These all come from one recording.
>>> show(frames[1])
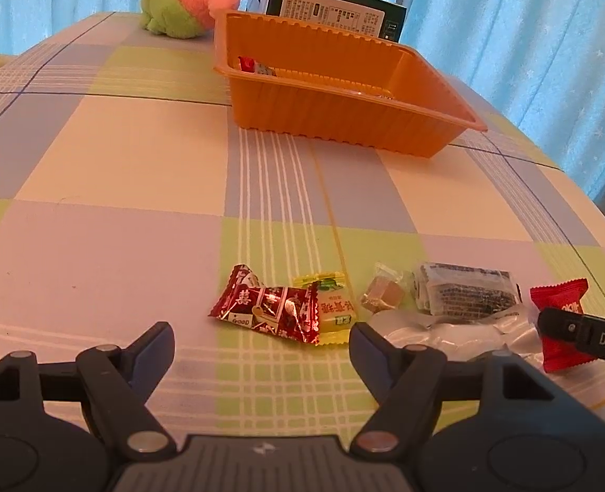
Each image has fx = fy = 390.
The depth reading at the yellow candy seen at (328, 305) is 20.2 cm.
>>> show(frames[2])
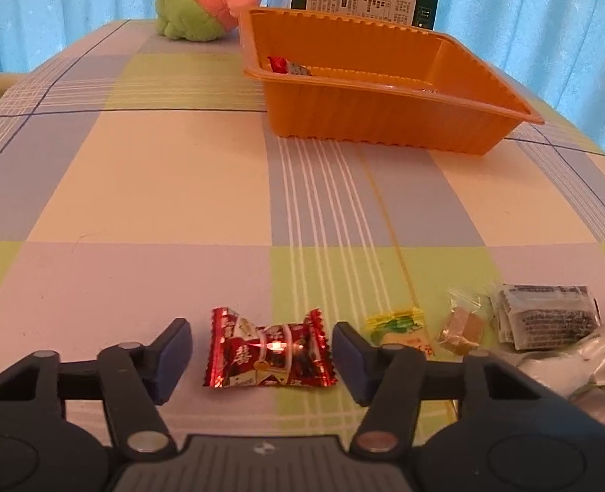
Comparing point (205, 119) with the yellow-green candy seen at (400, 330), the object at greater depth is point (205, 119).
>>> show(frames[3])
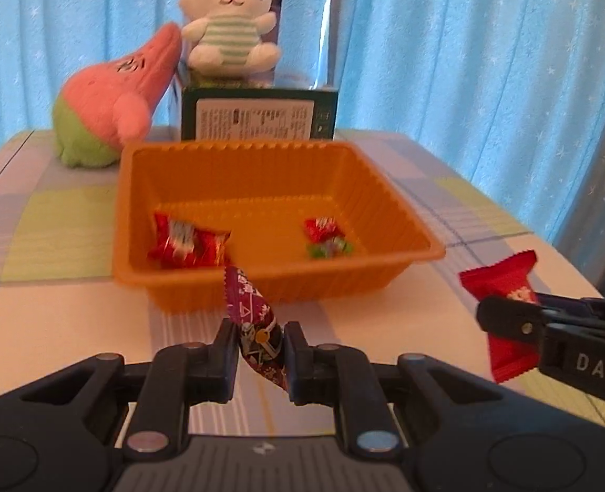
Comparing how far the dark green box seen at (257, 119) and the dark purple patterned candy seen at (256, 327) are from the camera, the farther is the dark green box.
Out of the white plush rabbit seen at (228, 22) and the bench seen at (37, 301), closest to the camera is the bench.
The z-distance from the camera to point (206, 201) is 43.2 cm.
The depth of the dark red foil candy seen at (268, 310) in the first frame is 19.0 cm.
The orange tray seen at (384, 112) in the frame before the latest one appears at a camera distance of 28.7 cm.
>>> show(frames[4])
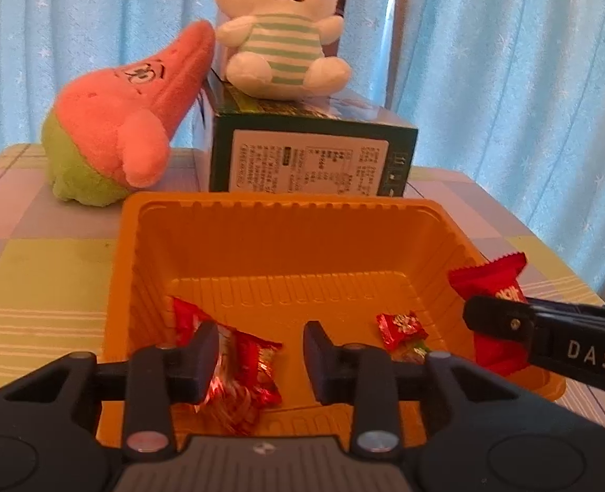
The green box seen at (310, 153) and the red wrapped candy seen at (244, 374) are 20.6 cm apart.
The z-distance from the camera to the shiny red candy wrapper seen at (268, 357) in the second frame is 14.9 cm.
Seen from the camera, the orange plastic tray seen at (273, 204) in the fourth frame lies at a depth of 29.7 cm.
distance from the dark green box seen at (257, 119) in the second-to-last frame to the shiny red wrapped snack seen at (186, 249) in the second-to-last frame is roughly 21.6 cm
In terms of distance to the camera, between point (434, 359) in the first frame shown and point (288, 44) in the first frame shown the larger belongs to point (288, 44) in the first frame shown.
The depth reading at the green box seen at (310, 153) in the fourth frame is 34.8 cm.
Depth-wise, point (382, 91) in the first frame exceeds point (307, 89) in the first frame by 19.4 cm.
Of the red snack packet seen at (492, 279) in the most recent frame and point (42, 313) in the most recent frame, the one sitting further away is point (42, 313) in the most recent frame.
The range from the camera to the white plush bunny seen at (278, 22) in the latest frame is 30.6 cm.
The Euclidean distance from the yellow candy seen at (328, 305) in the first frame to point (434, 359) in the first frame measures 11.1 cm.
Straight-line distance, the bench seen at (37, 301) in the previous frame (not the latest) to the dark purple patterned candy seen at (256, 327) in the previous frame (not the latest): 25.4 cm.
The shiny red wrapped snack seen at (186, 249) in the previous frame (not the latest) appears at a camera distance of 33.0 cm.
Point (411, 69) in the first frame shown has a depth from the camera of 46.5 cm.
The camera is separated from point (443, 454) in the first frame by 5.6 cm.
